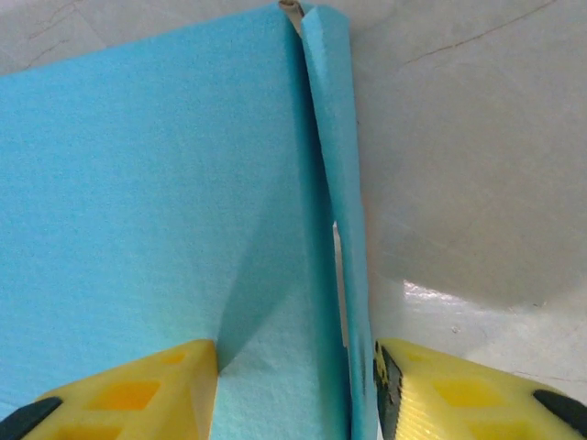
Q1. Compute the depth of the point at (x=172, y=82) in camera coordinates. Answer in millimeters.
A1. 87 mm

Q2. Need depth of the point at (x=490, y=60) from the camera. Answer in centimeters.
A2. 7.6 cm

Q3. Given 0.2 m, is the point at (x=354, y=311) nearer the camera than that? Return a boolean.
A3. True

